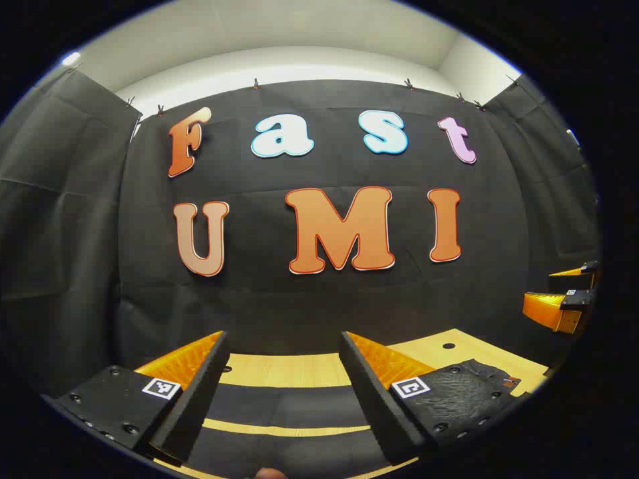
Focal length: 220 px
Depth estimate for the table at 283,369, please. 66.7 cm
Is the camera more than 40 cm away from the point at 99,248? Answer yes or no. Yes
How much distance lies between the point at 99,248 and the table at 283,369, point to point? 104.7 cm
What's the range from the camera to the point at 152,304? 73.6 cm
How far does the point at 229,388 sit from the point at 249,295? 42.3 cm
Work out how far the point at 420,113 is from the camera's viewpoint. 78.0 cm
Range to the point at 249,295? 78.5 cm
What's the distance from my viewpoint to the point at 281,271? 78.7 cm
